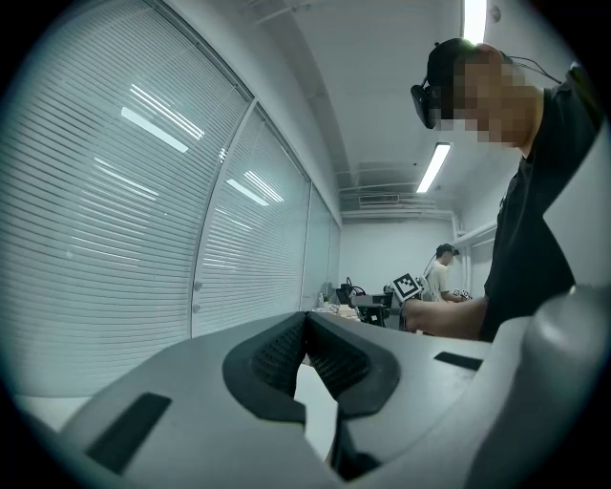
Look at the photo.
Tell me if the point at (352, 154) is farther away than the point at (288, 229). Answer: yes
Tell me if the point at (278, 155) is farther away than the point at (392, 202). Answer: no
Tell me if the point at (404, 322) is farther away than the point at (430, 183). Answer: no
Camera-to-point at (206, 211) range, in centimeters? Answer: 62
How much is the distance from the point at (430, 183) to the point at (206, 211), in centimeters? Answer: 387
